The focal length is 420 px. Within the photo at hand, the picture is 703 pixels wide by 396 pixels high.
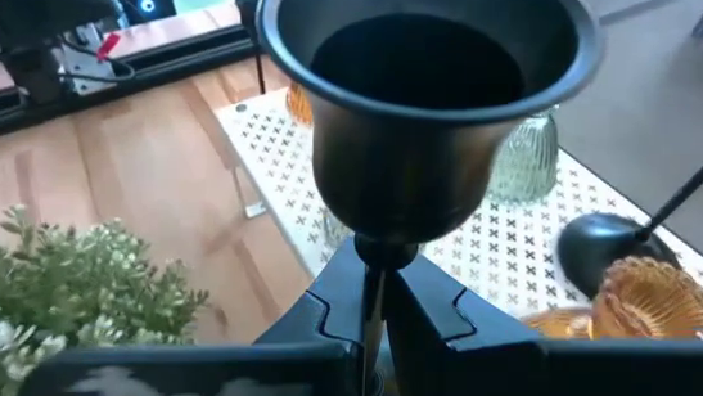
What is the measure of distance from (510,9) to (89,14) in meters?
0.327

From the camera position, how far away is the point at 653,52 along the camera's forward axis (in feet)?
7.374

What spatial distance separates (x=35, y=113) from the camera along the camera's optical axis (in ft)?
1.725

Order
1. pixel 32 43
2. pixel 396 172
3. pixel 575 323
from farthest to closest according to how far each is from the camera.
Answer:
pixel 32 43, pixel 575 323, pixel 396 172

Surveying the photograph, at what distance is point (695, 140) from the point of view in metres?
1.799

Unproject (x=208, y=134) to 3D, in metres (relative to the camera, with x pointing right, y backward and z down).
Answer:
(-0.184, -0.535, -0.082)

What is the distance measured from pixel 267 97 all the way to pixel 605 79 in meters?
2.241

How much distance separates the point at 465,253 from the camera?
0.265 meters

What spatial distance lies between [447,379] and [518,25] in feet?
0.212

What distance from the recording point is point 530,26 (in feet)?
0.255

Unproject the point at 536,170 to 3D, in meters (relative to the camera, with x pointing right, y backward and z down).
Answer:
(0.122, -0.279, -0.018)

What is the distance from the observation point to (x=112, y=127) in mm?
536

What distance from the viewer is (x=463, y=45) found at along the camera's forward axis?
88mm

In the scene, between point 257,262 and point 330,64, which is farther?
point 257,262

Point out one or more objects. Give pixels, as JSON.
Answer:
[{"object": "black holder", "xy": [420, 102]}]

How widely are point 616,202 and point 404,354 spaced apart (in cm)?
27.3

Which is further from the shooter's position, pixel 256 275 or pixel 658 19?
pixel 658 19

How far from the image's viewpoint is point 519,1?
0.257 feet
